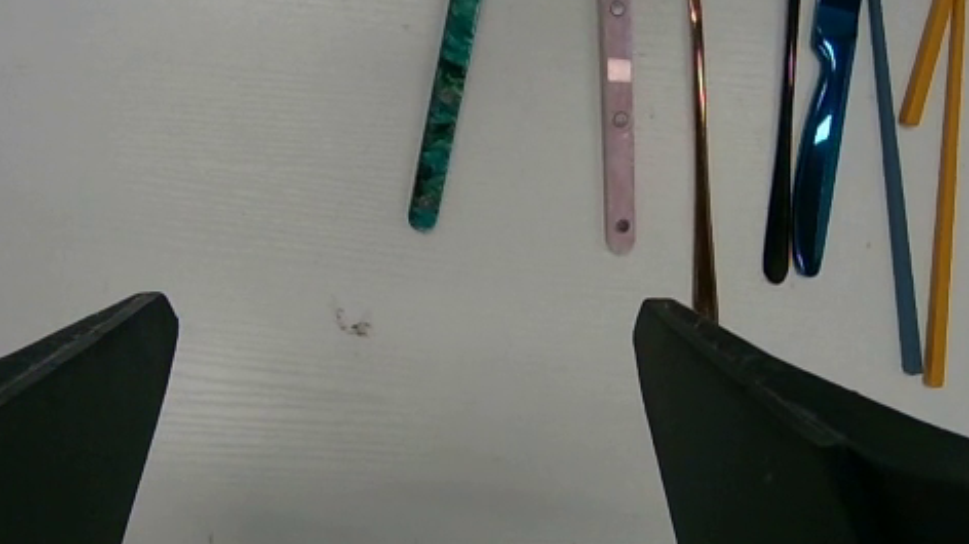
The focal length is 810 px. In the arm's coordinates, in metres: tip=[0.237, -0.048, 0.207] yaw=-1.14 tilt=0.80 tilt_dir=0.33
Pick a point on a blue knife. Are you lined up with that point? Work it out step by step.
Blue knife: pixel (840, 25)
Spot straight below the gripper: (372, 220)
Error right in the picture ≈ 0.203 m
Error up in the picture ≈ 0.084 m
Picture right, in the arm's axes = (cos(yaw), sin(yaw)) = (cos(-1.14), sin(-1.14)) = (0.418, -0.909)
Picture up, in the arm's axes = (-sin(yaw), cos(yaw)) = (0.909, 0.418)
Move = error right × picture right + error up × picture up = 0.203 × (0.418, -0.909) + 0.084 × (0.909, 0.418) = (0.161, -0.149) m
Goal = tip + move = (0.237, -0.048) + (0.161, -0.149) = (0.398, -0.197) m
Distance to move = √(0.161² + (-0.149)²) = 0.219 m
Lined up (within 0.02 m)? 0.219 ≥ 0.02, so no
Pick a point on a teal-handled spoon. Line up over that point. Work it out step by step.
Teal-handled spoon: pixel (471, 5)
Spot straight below the gripper: (372, 220)
Error right in the picture ≈ 0.040 m
Error up in the picture ≈ 0.089 m
Picture right, in the arm's axes = (cos(yaw), sin(yaw)) = (cos(-1.14), sin(-1.14)) = (0.418, -0.909)
Picture up, in the arm's axes = (-sin(yaw), cos(yaw)) = (0.909, 0.418)
Move = error right × picture right + error up × picture up = 0.040 × (0.418, -0.909) + 0.089 × (0.909, 0.418) = (0.098, 0.001) m
Goal = tip + move = (0.237, -0.048) + (0.098, 0.001) = (0.335, -0.047) m
Distance to move = √(0.098² + 0.001²) = 0.098 m
Lined up before the move (within 0.02 m)? 0.098 ≥ 0.02, so no
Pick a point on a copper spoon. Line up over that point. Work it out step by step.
Copper spoon: pixel (699, 25)
Spot straight below the gripper: (372, 220)
Error right in the picture ≈ 0.140 m
Error up in the picture ≈ 0.083 m
Picture right, in the arm's axes = (cos(yaw), sin(yaw)) = (cos(-1.14), sin(-1.14)) = (0.418, -0.909)
Picture up, in the arm's axes = (-sin(yaw), cos(yaw)) = (0.909, 0.418)
Move = error right × picture right + error up × picture up = 0.140 × (0.418, -0.909) + 0.083 × (0.909, 0.418) = (0.134, -0.093) m
Goal = tip + move = (0.237, -0.048) + (0.134, -0.093) = (0.371, -0.141) m
Distance to move = √(0.134² + (-0.093)²) = 0.163 m
Lined up before the move (within 0.02 m)? 0.163 ≥ 0.02, so no
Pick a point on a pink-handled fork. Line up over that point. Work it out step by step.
Pink-handled fork: pixel (612, 25)
Spot straight below the gripper: (372, 220)
Error right in the picture ≈ 0.101 m
Error up in the picture ≈ 0.083 m
Picture right, in the arm's axes = (cos(yaw), sin(yaw)) = (cos(-1.14), sin(-1.14)) = (0.418, -0.909)
Picture up, in the arm's axes = (-sin(yaw), cos(yaw)) = (0.909, 0.418)
Move = error right × picture right + error up × picture up = 0.101 × (0.418, -0.909) + 0.083 × (0.909, 0.418) = (0.118, -0.057) m
Goal = tip + move = (0.237, -0.048) + (0.118, -0.057) = (0.355, -0.105) m
Distance to move = √(0.118² + (-0.057)²) = 0.131 m
Lined up before the move (within 0.02 m)? 0.131 ≥ 0.02, so no
